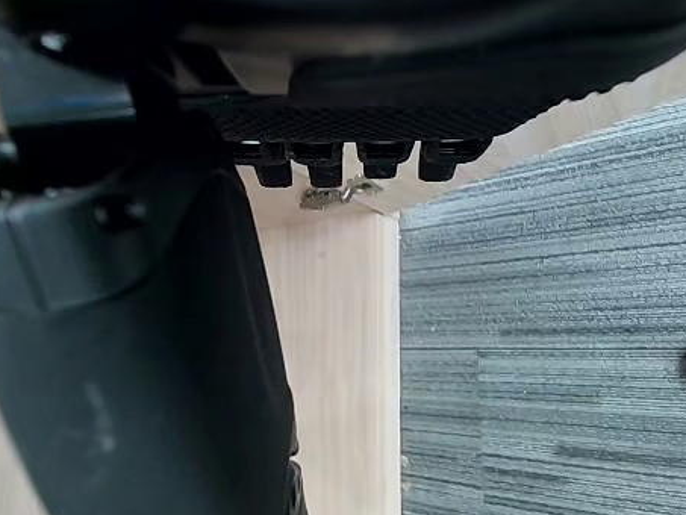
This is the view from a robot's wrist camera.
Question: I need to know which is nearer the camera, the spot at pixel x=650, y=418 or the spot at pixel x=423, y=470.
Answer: The spot at pixel x=650, y=418.

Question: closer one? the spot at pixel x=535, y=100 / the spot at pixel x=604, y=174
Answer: The spot at pixel x=535, y=100.

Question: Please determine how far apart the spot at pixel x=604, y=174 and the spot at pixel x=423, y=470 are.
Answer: Approximately 462 millimeters.

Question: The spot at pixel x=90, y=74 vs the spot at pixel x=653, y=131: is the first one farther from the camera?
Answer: No.

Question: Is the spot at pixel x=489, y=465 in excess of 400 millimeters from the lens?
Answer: Yes.

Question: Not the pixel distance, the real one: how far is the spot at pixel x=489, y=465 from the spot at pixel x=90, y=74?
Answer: Approximately 646 millimeters.

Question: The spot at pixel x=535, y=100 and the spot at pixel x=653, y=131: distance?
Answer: Approximately 597 millimeters.

